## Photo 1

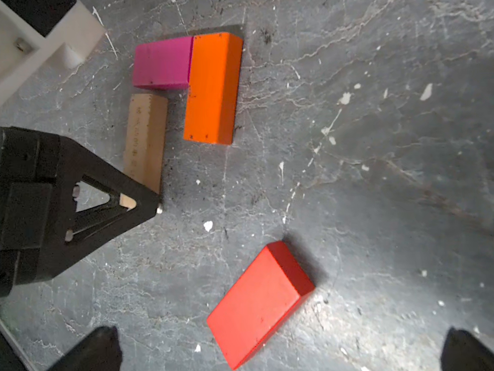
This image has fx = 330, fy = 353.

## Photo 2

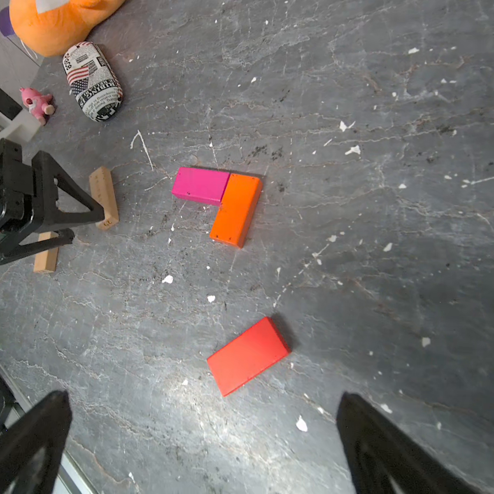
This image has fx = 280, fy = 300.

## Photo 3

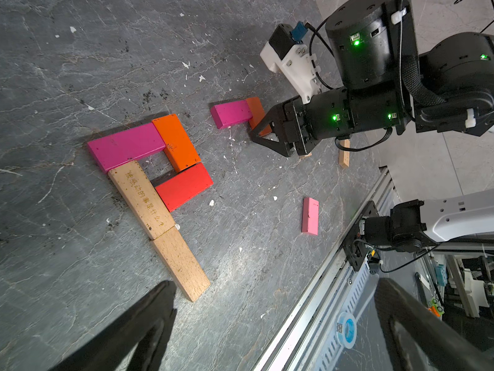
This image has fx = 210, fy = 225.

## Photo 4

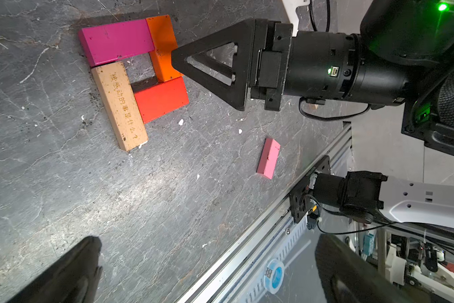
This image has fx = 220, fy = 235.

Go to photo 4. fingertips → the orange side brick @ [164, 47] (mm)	192
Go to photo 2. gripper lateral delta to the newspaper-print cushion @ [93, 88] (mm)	159 left
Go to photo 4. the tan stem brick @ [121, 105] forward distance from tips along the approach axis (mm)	128
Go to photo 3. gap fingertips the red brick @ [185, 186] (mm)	175
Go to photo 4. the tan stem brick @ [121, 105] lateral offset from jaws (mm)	80 left
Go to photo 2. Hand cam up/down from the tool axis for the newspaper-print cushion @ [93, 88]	up
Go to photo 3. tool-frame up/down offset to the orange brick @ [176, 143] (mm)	14 up
